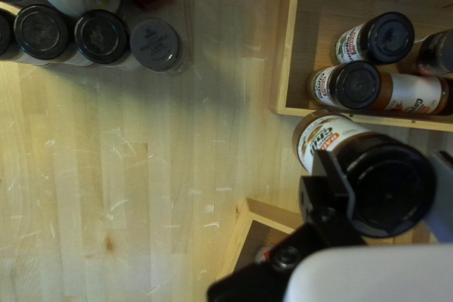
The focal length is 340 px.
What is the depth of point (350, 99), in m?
0.309
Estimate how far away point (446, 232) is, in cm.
13.7
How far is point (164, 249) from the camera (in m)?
0.449
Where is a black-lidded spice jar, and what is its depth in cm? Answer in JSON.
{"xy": [350, 86], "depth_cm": 30.7}
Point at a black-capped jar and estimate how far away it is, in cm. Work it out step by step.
Position in the image: (101, 30)
Endpoints: (80, 51), (128, 34)
Span in the image = sqrt((128 - 80)^2 + (51 - 34)^2) = 51 px
Real span: about 4.3 cm
Distance from the camera = focal length * real span / span in the image = 340 * 4.3 / 51 = 28.7 cm
